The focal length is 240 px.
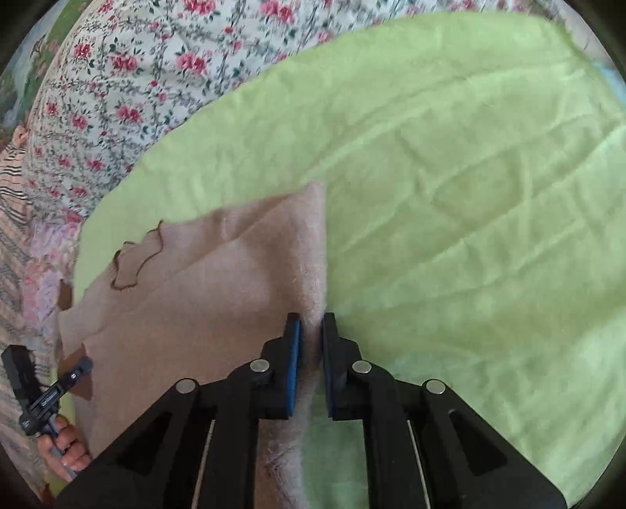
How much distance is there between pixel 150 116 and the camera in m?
0.287

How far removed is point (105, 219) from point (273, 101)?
1.346 ft

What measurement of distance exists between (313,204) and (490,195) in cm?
10.9

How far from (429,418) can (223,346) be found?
0.123 meters

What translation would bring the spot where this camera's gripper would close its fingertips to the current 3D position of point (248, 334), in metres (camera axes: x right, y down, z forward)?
(-0.037, 0.007, 0.003)

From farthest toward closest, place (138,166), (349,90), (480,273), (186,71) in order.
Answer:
1. (138,166)
2. (186,71)
3. (349,90)
4. (480,273)

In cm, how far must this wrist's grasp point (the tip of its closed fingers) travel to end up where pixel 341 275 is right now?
3.2

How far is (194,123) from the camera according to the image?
11.24 inches

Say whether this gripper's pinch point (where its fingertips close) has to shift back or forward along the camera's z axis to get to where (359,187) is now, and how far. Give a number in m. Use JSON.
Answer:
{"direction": "forward", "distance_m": 0.021}

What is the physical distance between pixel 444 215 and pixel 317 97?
0.180 m

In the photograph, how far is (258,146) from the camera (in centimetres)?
22.3

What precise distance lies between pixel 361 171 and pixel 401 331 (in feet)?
0.353

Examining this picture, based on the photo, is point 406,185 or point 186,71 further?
point 186,71

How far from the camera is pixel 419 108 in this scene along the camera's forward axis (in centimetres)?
15.2

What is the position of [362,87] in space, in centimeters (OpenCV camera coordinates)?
(5.0, -16.5, 18.6)

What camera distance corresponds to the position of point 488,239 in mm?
96

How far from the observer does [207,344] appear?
0.469ft

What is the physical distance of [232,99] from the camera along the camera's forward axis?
0.260 m

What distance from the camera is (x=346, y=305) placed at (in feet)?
0.392

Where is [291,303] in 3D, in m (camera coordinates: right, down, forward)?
(-0.010, 0.023, 0.126)

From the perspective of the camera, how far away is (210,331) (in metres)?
0.146

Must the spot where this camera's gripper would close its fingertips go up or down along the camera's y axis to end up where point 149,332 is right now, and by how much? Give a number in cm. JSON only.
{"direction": "down", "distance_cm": 2.9}

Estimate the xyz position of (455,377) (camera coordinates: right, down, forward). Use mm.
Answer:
(60, 48, 77)

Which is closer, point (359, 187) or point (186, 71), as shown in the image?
point (359, 187)

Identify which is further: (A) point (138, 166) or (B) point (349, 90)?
(A) point (138, 166)

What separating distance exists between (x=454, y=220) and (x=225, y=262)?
149mm

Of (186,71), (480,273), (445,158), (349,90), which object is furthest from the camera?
(186,71)
